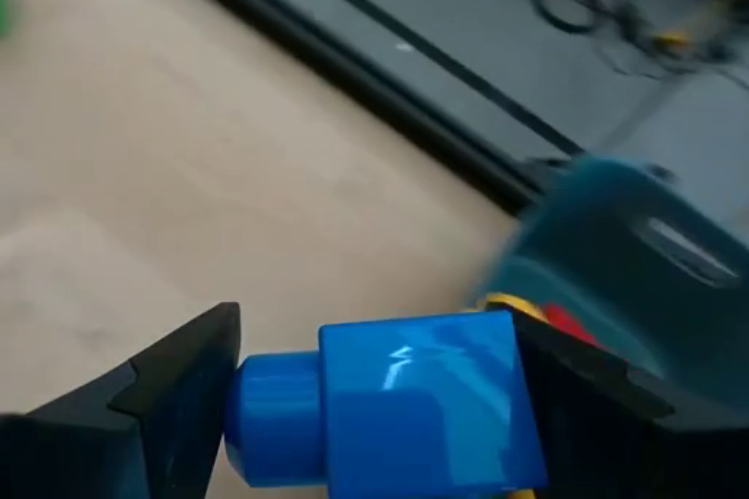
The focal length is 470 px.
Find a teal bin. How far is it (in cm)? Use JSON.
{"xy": [617, 253], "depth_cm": 24.3}
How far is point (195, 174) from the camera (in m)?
0.250
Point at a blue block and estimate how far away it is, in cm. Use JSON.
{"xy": [388, 416], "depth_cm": 8.3}
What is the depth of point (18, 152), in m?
0.234
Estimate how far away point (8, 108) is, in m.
0.242
